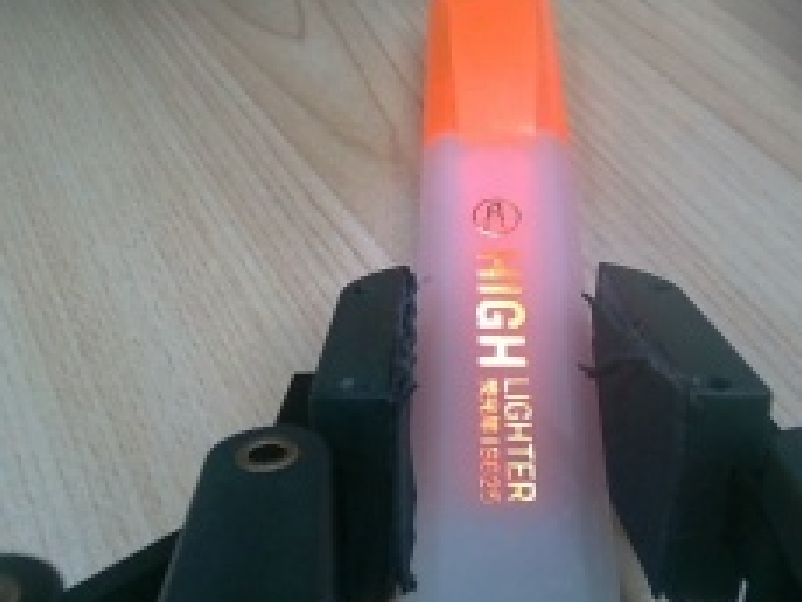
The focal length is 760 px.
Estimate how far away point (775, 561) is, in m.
0.068
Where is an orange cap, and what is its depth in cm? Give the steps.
Position in the image: (495, 99)
Endpoints: (430, 63), (556, 60)
Apparent span = sqrt((556 - 430)^2 + (63 - 60)^2) = 126 px
Actual span ≈ 2.2 cm
Distance = focal length * actual span / apparent span = 760 * 2.2 / 126 = 13.3 cm
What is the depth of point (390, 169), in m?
0.136
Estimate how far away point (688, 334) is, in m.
0.078
